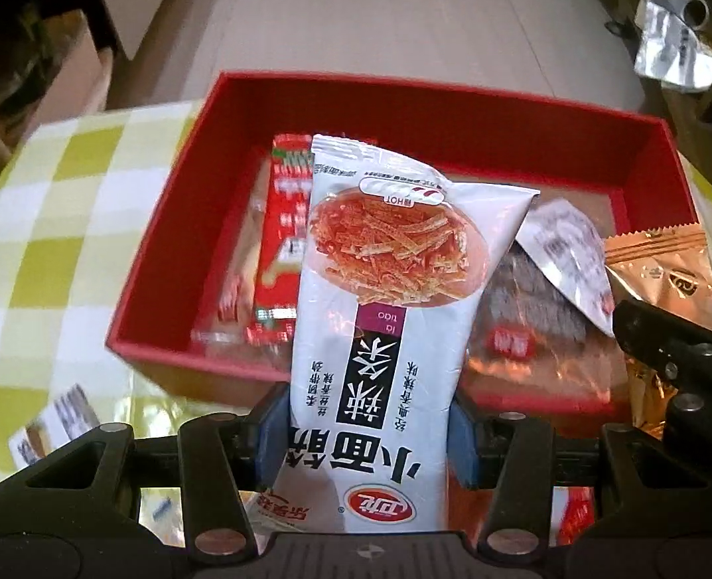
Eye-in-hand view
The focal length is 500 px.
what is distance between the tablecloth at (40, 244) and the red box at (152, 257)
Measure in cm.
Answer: 15.5
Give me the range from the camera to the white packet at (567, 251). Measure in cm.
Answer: 25.7
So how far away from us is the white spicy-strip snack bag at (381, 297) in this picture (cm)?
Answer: 13.1
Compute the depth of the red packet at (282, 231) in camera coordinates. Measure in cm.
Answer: 23.7
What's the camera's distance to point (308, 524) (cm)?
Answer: 13.2
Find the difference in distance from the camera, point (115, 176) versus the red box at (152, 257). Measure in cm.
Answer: 10.6
